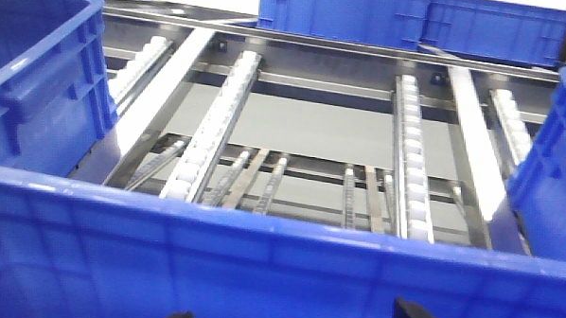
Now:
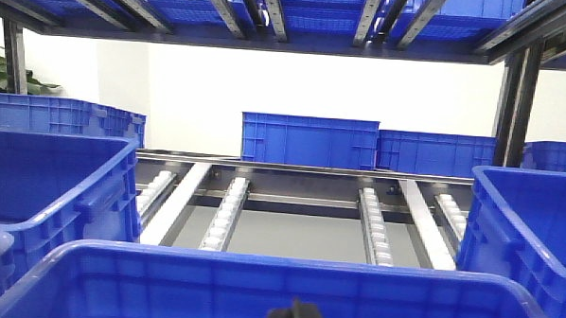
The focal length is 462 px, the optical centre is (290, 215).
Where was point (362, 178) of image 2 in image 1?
[403, 62]
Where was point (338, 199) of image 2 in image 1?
[369, 86]
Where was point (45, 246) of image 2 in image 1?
out of view
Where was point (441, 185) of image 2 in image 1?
[500, 78]
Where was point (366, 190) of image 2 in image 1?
[405, 78]
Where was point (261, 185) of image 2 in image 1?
[276, 62]
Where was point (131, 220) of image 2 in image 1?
[99, 110]
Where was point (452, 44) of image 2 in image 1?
out of view
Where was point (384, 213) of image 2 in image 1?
[424, 109]
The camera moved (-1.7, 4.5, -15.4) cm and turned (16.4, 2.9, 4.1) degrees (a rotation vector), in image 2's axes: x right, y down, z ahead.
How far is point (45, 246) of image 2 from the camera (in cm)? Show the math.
In image 1: out of view, so can't triangulate
Depth by eye ≈ 48.9 cm
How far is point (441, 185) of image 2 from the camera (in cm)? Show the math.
In image 1: (500, 78)
Lens distortion: small
Corrected for the turn = (500, 78) rotated by (-16.4, -2.9, -4.1) degrees = (459, 203)
Disparity in x = 459 − 441 = 18 px
Pixels from centre = 459 − 290 = 169 px
Depth = (focal length × move right − pixels from centre × move ahead) ÷ disparity = (462 × (-1.7) − 169 × (-15.4)) ÷ 18 = (-785.4 − (-2602.6)) ÷ 18 = 1817.2 ÷ 18 = 101.0 cm
